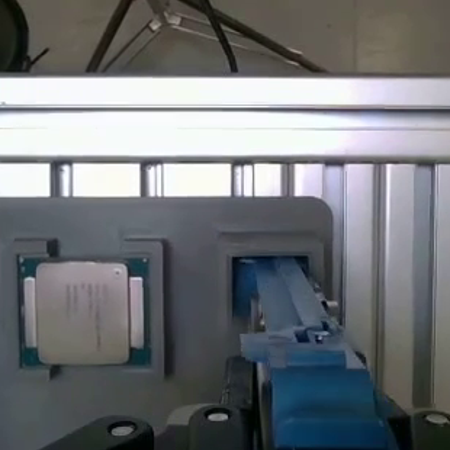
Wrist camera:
<question>How many mm is the small square silver CPU chip from the camera along each axis? The axes are x right, y down, z forward; give signed x, y, z.</question>
<answer>(-67, 39, 236)</answer>
